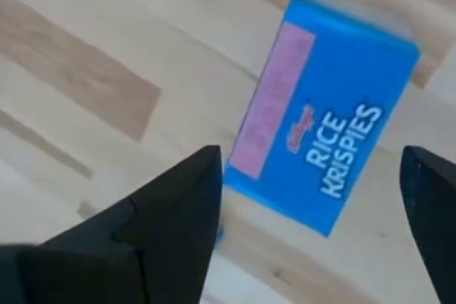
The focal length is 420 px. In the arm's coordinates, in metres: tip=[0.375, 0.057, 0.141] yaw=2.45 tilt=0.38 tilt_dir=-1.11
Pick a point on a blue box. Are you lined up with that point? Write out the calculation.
Blue box: pixel (340, 66)
Spot straight below the gripper: (332, 138)
Gap right in the image ≈ 0.001 m
Gap up in the image ≈ 0.023 m
Image right, in the arm's axes = (cos(yaw), sin(yaw)) = (cos(2.45), sin(2.45)) = (-0.770, 0.638)
Image up, in the arm's axes = (-sin(yaw), cos(yaw)) = (-0.638, -0.770)
Move = gap right × image right + gap up × image up = 0.001 × (-0.770, 0.638) + 0.023 × (-0.638, -0.770) = (-0.015, -0.017) m
New position = tip + move = (0.375, 0.057) + (-0.015, -0.017) = (0.360, 0.040) m
Length of the move = √((-0.015)² + (-0.017)²) = 0.023 m
Lined up (within 0.02 m)? 0.023 ≥ 0.02, so no
